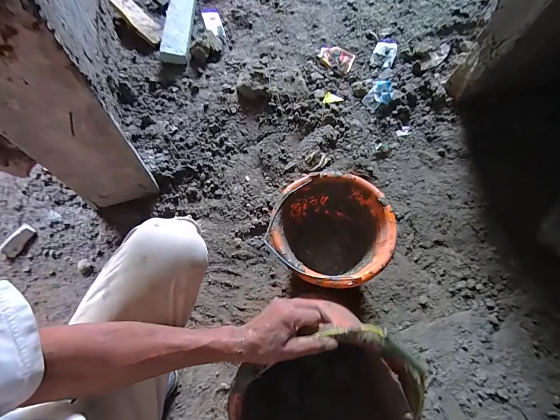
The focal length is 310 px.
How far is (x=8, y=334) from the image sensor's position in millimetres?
281

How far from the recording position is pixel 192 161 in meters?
0.83

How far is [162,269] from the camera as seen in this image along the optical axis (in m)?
0.41

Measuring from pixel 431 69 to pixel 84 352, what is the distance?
113.3cm

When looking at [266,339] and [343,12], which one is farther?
[343,12]

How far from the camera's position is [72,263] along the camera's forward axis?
734mm

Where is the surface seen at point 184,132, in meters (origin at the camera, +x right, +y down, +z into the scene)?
(-0.261, -0.213, 0.855)

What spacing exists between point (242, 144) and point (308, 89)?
0.907 ft

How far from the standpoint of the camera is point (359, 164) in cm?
89.7

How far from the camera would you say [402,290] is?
765mm

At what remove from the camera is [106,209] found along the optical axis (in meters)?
0.79

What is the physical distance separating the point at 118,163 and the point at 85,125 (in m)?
0.14

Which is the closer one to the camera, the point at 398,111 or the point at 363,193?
the point at 363,193

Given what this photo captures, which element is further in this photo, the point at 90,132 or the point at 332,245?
the point at 332,245

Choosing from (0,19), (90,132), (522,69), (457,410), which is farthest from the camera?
(522,69)

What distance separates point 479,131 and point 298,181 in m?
0.78

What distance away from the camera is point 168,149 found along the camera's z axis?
2.686 feet

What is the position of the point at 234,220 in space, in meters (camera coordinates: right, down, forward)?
(-0.116, 0.027, 0.805)

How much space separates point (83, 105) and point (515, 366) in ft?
3.22

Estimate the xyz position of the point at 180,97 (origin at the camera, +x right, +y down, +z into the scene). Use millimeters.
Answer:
(-290, -327, 909)

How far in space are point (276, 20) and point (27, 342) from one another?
3.575 ft

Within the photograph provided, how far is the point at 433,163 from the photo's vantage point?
35.05 inches

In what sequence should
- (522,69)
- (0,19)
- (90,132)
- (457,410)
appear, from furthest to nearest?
(522,69) > (457,410) > (90,132) > (0,19)
